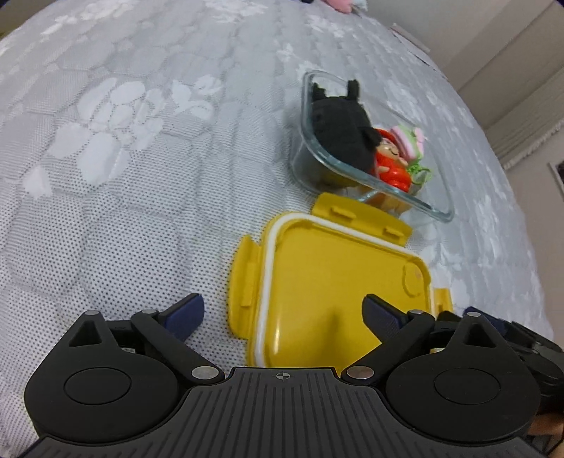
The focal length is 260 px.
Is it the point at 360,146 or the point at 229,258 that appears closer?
the point at 229,258

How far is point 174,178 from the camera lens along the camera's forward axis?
182mm

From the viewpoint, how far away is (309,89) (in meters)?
0.216

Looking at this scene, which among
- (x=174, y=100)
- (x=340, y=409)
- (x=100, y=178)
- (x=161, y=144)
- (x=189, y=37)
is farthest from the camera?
(x=189, y=37)

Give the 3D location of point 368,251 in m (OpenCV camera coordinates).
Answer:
(0.078, 0.018, 0.230)

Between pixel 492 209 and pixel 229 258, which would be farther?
pixel 492 209

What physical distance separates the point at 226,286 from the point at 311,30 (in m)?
0.547

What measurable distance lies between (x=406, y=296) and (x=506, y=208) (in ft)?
1.956

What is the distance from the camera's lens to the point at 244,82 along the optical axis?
264mm

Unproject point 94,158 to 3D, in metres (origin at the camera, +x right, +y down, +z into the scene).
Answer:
(-0.144, -0.056, 0.159)

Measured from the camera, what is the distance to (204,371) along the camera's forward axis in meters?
0.062

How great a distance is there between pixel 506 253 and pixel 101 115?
2.308ft

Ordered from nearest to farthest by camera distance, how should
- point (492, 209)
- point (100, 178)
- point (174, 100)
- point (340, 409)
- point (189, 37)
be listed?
1. point (340, 409)
2. point (100, 178)
3. point (174, 100)
4. point (189, 37)
5. point (492, 209)

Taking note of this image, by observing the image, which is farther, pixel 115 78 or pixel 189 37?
pixel 189 37

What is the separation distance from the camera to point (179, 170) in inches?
7.35

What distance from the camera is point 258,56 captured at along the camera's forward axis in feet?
0.995

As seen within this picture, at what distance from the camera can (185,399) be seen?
4.9 centimetres

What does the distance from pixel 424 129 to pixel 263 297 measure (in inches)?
18.59

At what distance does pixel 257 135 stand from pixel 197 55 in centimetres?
14.7

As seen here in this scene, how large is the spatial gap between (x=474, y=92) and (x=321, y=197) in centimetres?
178.5

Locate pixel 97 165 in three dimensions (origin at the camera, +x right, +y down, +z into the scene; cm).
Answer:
(-13.9, -5.0, 15.8)

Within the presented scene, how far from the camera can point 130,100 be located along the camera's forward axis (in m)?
0.192

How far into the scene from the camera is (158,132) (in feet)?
0.628
